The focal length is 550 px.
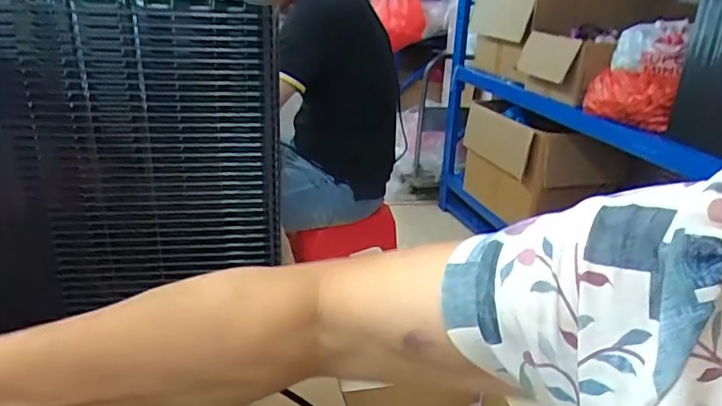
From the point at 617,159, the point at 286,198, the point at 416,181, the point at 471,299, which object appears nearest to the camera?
the point at 471,299

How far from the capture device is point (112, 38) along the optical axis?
38.9cm

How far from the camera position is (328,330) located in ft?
1.113

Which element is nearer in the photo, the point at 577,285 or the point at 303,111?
the point at 577,285

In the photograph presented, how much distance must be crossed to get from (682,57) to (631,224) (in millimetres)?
1286

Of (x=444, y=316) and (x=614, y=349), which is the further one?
(x=444, y=316)

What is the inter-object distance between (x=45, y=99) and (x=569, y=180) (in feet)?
5.119

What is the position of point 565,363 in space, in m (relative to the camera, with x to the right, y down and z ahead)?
(0.099, 0.078, 0.268)

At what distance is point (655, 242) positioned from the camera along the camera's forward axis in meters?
0.239

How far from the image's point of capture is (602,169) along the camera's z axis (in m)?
1.610

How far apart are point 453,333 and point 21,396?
0.698 feet

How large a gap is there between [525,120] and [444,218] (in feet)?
2.946

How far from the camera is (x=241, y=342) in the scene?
0.323 meters

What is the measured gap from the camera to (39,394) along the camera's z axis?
0.266m

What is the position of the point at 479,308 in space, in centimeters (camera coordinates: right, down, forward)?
(6.0, 5.3, 28.0)

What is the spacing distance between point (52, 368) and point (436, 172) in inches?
88.88

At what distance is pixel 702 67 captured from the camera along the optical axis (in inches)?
50.04

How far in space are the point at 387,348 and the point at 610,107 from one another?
1.307 meters

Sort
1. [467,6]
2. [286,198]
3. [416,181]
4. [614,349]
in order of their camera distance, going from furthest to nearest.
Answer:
[416,181]
[467,6]
[286,198]
[614,349]

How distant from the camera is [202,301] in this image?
31.4cm

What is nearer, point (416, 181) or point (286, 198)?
point (286, 198)

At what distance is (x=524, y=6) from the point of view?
1885 millimetres

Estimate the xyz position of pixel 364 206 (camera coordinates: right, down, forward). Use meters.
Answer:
(0.008, 0.008, 1.346)
